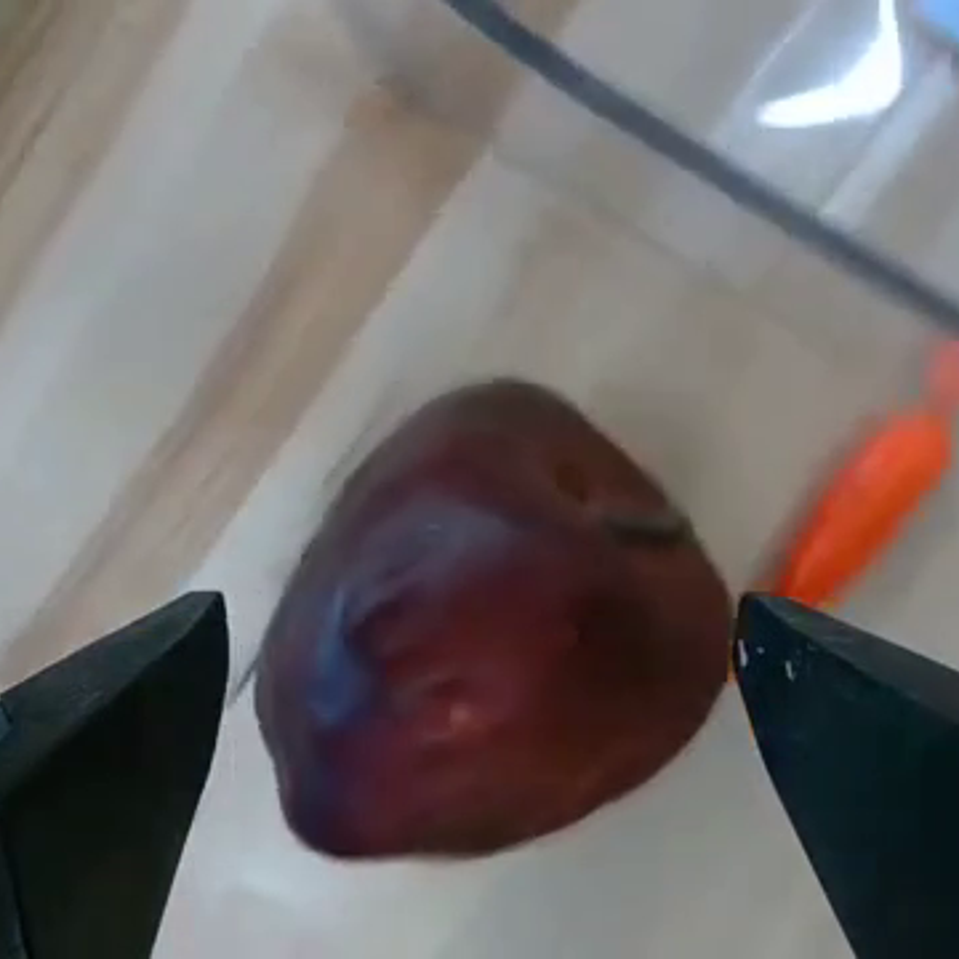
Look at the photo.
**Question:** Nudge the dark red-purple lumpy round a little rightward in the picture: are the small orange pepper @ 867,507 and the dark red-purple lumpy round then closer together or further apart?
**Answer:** closer together

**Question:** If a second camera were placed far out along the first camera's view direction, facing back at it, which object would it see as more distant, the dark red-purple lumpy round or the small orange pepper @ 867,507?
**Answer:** the dark red-purple lumpy round

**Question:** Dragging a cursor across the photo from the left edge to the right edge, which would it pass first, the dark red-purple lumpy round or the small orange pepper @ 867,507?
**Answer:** the dark red-purple lumpy round

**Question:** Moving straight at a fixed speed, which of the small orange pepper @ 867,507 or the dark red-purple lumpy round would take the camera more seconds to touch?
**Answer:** the small orange pepper

